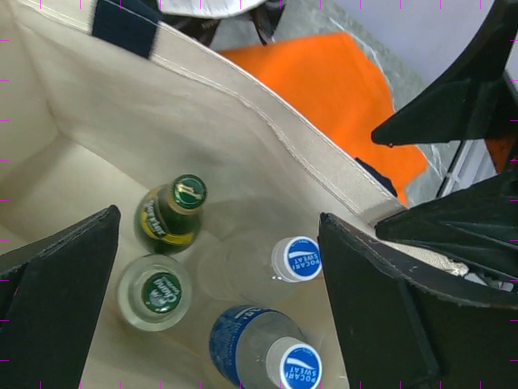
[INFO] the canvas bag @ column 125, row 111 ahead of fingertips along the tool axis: 14.8 centimetres
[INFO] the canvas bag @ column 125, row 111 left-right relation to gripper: left
